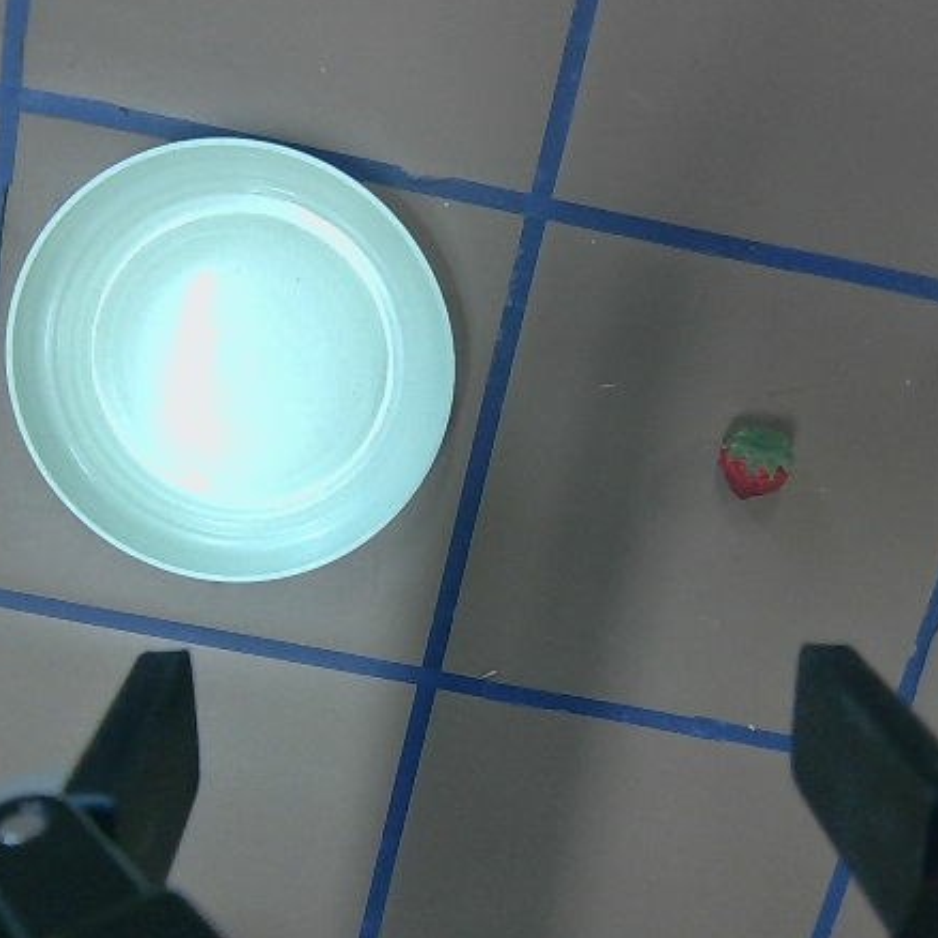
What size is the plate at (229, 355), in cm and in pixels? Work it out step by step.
True span: about 19.6 cm
Edge pixels: (7, 360), (454, 360)
Span in the image = 454 - 7 = 447 px
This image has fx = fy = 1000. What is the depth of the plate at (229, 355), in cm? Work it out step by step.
Depth = focal length * true span / span in the image = 1000 * 19.6 / 447 = 43.8 cm
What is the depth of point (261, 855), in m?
0.523
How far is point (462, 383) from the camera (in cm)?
46.6
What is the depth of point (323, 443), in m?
0.464
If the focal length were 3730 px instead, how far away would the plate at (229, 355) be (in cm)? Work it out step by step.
Depth = focal length * true span / span in the image = 3730 * 19.6 / 447 = 163.6 cm
